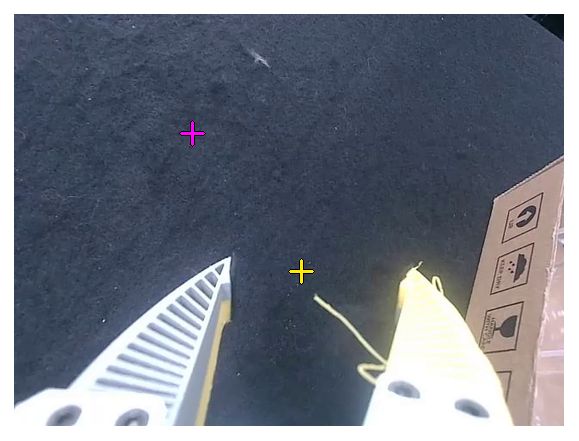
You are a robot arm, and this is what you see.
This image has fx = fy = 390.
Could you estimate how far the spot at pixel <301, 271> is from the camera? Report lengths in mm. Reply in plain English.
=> The camera sees the spot at pixel <301, 271> at a depth of 191 mm.
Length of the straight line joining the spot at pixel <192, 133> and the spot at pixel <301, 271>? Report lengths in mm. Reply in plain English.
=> From the spot at pixel <192, 133> to the spot at pixel <301, 271> it is 93 mm.
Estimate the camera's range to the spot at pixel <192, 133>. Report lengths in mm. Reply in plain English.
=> Measured from the camera, the spot at pixel <192, 133> is 208 mm away.
